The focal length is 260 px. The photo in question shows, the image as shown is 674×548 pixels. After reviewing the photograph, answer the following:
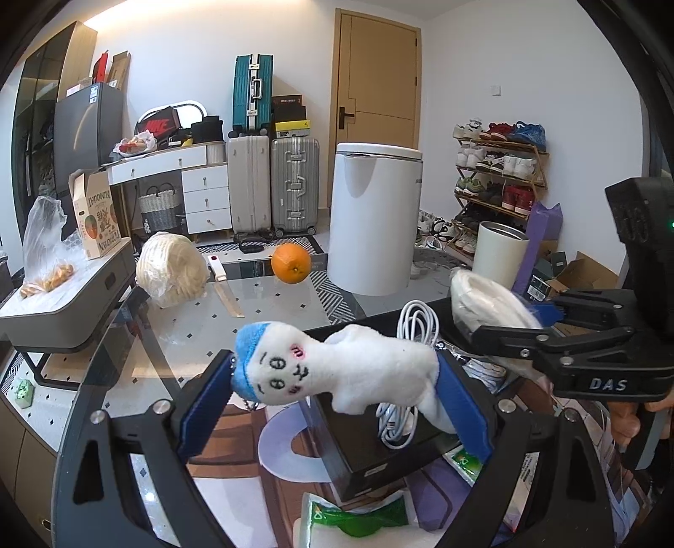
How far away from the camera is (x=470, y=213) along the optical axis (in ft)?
5.52

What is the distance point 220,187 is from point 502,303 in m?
1.85

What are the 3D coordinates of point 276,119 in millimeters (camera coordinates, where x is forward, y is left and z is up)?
(1588, 428, 1171)

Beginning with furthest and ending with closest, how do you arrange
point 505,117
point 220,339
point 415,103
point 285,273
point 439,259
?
point 415,103
point 505,117
point 439,259
point 285,273
point 220,339

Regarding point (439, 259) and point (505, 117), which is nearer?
point (439, 259)

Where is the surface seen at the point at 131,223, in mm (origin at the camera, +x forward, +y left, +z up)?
(1667, 1745, 483)

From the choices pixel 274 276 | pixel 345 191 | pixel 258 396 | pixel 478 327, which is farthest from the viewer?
pixel 274 276

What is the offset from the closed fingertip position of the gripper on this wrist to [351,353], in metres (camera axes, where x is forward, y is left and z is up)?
(-0.031, -0.006, 0.006)

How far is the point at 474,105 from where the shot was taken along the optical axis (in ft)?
4.92

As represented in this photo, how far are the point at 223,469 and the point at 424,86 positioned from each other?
9.559 feet

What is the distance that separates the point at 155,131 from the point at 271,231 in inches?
50.39

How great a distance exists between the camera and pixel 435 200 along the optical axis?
226.9 cm

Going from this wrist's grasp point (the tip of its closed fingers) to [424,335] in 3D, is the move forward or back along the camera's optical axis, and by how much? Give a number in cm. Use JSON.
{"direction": "forward", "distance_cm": 8.7}

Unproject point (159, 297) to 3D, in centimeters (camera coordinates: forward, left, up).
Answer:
(30.7, 25.1, -2.4)

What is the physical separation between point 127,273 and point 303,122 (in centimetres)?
151.0

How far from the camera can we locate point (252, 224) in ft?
5.89

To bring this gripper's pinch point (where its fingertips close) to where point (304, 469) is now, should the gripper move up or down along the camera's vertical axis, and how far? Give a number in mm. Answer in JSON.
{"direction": "down", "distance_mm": 109}

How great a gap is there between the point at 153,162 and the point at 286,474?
1.95 metres

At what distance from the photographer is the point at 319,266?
1.576ft

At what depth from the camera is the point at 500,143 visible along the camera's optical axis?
1.18 m

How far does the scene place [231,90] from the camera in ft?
5.14

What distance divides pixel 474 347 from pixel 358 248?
0.25 m

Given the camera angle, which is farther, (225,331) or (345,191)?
(345,191)

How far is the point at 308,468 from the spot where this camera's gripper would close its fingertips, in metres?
0.11

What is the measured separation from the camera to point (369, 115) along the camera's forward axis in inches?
80.93

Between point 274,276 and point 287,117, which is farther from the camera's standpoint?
point 287,117

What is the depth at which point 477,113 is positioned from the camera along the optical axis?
1.50 meters
